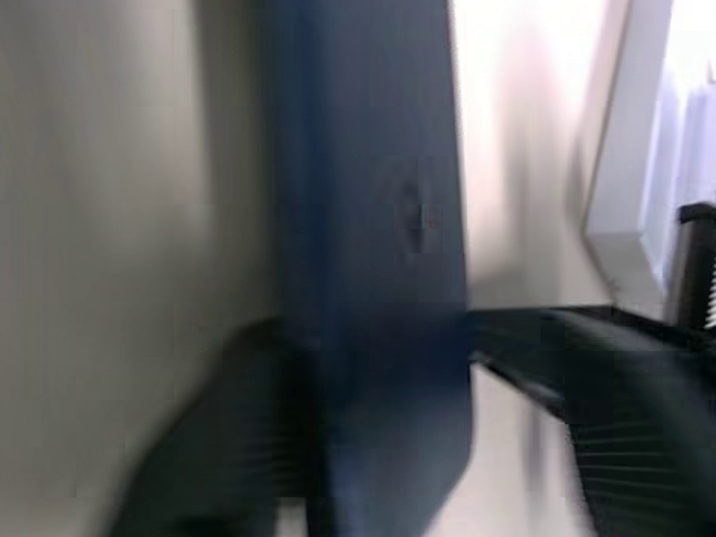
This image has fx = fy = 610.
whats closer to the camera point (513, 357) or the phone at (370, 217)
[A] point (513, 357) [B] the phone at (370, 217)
B
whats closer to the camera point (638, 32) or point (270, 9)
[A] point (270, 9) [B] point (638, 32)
A
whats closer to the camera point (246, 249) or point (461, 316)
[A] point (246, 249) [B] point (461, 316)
A
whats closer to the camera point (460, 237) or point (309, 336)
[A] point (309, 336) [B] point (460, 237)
A
